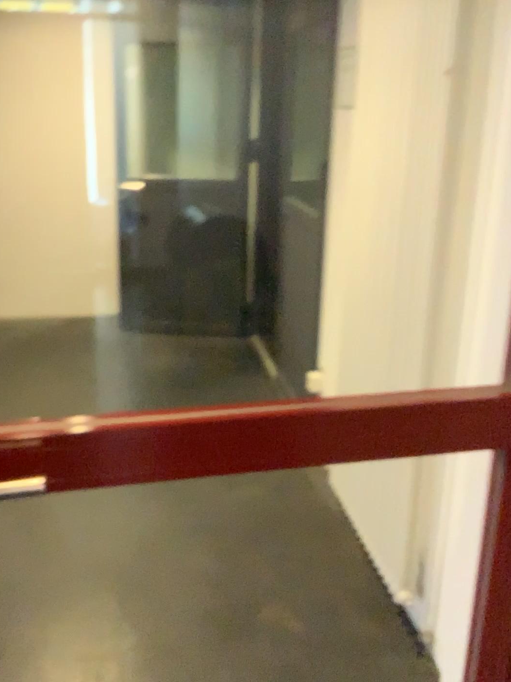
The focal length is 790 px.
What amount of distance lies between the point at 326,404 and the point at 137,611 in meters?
1.55

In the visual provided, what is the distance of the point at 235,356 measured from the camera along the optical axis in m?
4.87

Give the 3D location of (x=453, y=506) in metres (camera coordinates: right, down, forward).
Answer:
(0.51, 0.43, 2.05)

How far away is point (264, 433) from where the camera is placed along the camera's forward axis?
3.82ft

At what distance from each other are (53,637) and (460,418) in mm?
1618

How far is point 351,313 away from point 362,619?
0.96 metres

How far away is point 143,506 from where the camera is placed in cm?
313

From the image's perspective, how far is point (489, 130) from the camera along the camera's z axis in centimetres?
189

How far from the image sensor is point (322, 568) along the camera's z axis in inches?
108

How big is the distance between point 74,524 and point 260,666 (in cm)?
103

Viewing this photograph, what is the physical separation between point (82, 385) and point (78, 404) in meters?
0.34

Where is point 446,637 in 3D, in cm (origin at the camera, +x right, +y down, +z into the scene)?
(47, 73, 195)

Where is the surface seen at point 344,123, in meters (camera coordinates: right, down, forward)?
(0.27, -0.66, 2.42)

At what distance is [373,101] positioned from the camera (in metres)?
2.29

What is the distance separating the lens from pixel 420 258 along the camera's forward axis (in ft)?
7.40

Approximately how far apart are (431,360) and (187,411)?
1201mm

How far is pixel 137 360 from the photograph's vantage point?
4845 mm

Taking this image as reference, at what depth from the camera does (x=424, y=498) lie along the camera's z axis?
89.7 inches
